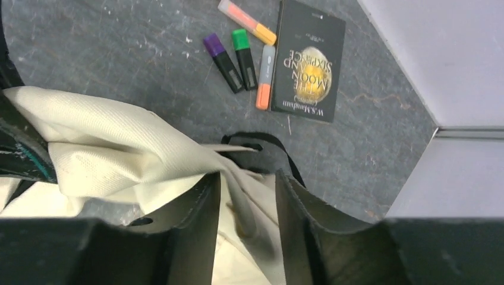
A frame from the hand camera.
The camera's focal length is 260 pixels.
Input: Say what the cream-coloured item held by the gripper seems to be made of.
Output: fabric
Input: The gripper needs to line up with the spot @ [119, 136]; what side-to-side move does that take, in metres? Tell me briefly.
Output: 0.062 meters to the left, approximately.
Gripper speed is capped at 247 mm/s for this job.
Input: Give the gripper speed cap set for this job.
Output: 247 mm/s
Input: What's the z-distance of the spot @ [119, 136] from the camera, in metres? Tell me briefly.
Output: Roughly 0.124 meters from the viewpoint.
Input: What's the distance from my viewpoint to the dark book @ [309, 59], in metres? Tell me briefly.
Output: Around 0.501 meters.
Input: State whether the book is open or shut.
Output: shut
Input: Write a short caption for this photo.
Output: Gripper holding cream cloth near markers and a book
Input: The dark book @ [309, 59], left or right of the fingertips, and how much, in metres? Tell me briefly.
Output: 0.116 meters to the right, roughly.
